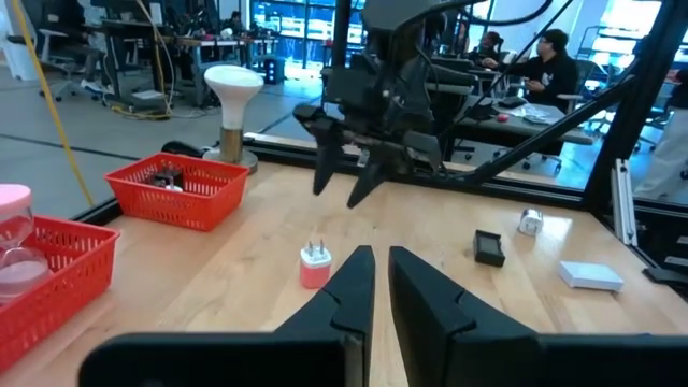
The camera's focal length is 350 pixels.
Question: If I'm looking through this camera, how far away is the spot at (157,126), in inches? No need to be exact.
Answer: 137

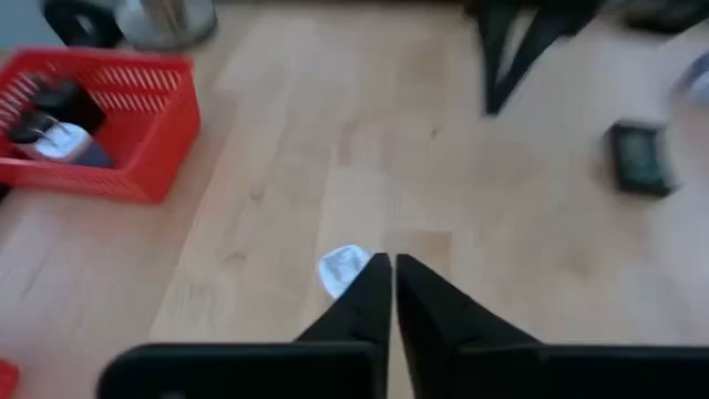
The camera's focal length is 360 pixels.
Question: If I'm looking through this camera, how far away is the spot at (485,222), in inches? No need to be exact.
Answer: 10

